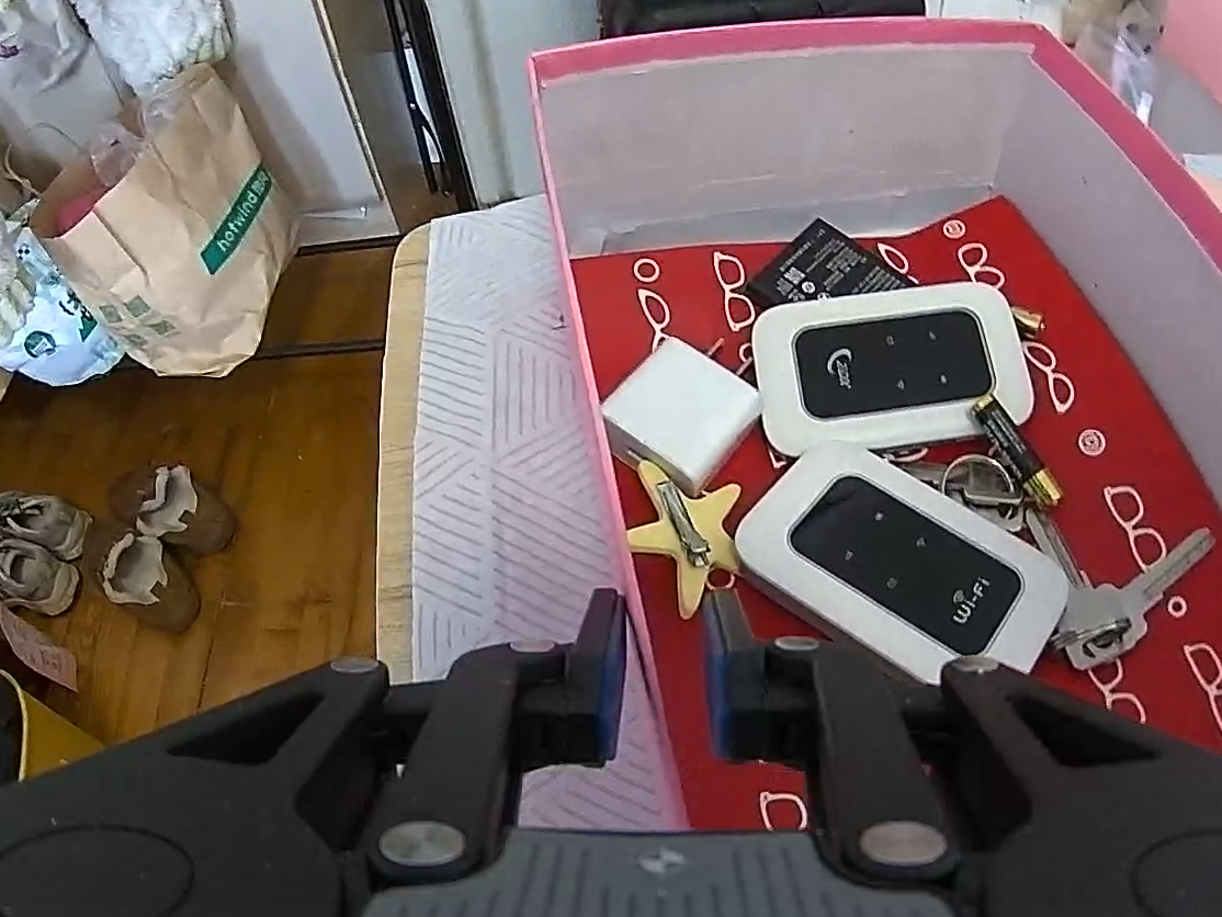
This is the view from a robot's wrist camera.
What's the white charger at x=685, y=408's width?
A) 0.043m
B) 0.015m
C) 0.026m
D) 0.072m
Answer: A) 0.043m
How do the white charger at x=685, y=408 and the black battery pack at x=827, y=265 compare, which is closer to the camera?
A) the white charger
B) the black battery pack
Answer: A) the white charger
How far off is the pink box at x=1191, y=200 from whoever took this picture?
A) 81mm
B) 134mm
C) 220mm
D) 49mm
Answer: C) 220mm
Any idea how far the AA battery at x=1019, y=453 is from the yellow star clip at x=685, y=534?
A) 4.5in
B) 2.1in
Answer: A) 4.5in
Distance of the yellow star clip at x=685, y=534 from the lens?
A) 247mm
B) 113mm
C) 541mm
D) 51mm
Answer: A) 247mm
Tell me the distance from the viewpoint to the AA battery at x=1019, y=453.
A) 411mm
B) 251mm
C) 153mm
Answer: B) 251mm
